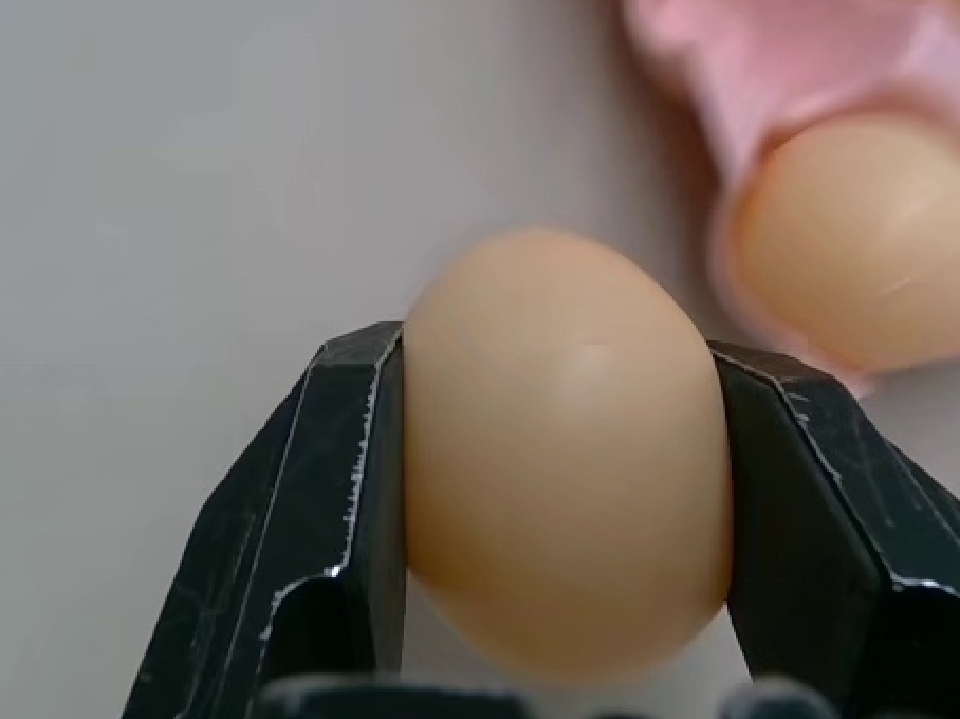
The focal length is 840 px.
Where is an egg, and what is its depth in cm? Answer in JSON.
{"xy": [565, 449], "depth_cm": 7.9}
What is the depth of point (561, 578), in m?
0.08
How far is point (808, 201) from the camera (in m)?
0.12
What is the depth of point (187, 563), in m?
0.06
